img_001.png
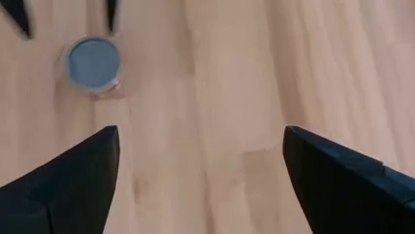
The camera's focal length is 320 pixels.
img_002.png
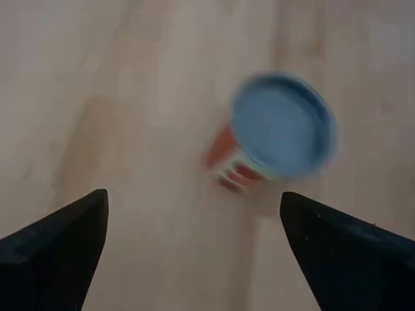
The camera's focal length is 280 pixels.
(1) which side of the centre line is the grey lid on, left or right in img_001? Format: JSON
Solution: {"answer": "left"}
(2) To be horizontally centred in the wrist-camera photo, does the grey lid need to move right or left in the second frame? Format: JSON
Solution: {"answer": "left"}
